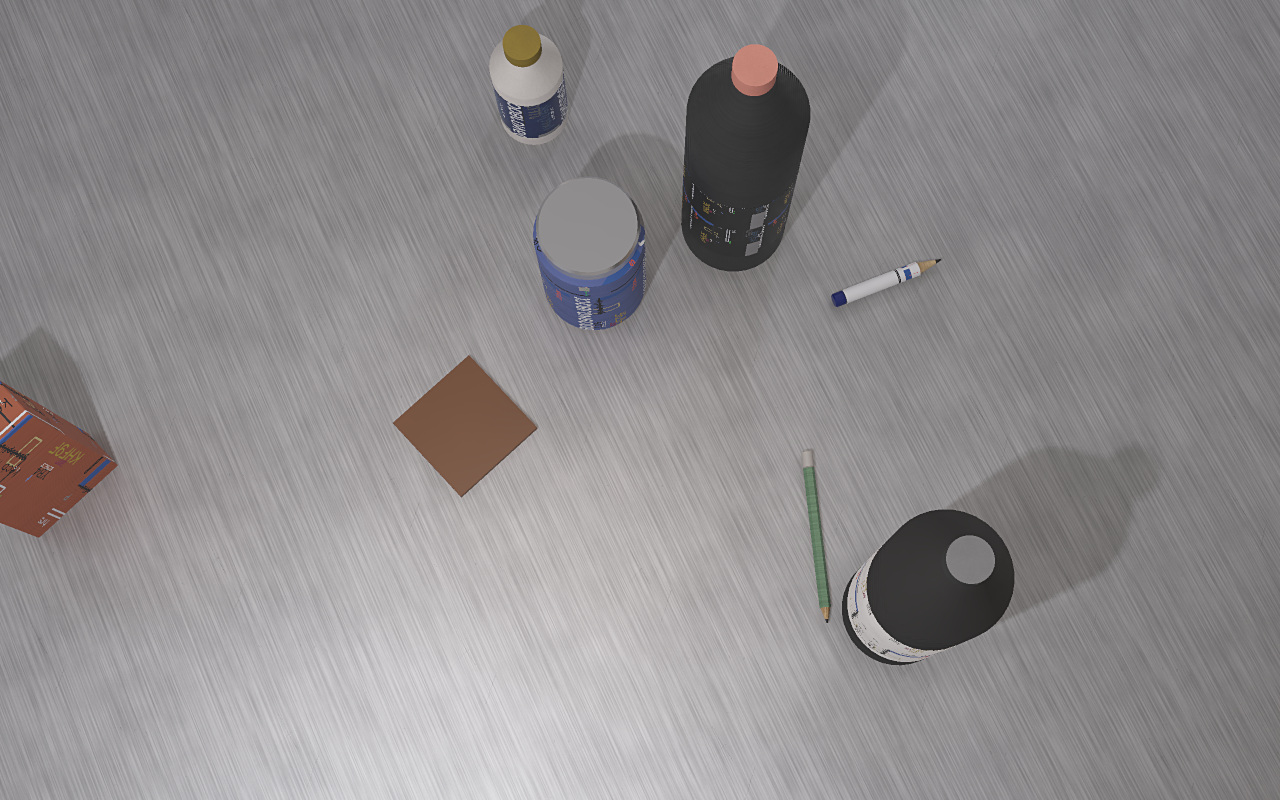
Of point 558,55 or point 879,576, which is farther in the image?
point 558,55

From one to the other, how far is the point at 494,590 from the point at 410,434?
5.74 inches

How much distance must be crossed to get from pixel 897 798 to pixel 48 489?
70.4cm

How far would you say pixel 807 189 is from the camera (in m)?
1.376

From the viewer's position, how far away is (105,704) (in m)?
1.283

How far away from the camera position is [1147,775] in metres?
1.264

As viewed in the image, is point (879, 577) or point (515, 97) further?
point (515, 97)

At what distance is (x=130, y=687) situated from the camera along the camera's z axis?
128.6 centimetres

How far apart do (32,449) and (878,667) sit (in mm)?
667

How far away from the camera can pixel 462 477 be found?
4.318 ft

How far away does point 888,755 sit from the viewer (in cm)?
126.9

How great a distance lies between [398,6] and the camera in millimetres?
1418

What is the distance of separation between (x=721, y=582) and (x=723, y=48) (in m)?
0.465

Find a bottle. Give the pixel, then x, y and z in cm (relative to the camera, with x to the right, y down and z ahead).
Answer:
(929, 588), at (18.4, 12.0, 102.7)

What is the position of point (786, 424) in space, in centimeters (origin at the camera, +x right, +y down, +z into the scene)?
(12.1, 2.0, 133.0)

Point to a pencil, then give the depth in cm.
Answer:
(816,533), 130.0 cm

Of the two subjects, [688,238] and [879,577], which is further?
[688,238]

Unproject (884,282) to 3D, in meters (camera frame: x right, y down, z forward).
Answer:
(0.204, -0.098, 1.344)

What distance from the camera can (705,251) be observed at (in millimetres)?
1332
